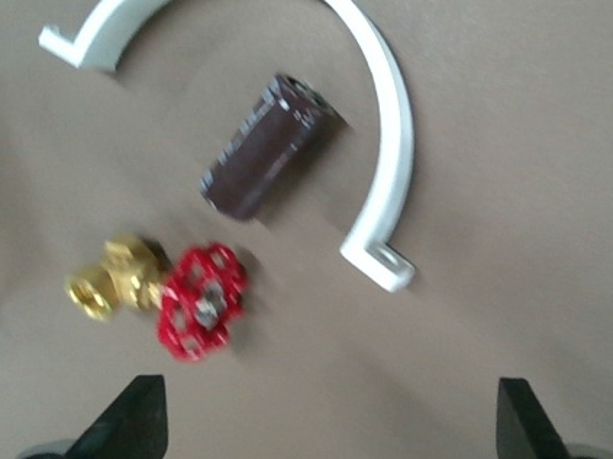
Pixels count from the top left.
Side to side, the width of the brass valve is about 4.0 cm.
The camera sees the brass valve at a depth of 25.1 cm.
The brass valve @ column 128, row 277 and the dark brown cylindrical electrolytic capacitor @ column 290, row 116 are 10.5 cm apart.
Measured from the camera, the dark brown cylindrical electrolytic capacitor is 23.0 cm away.
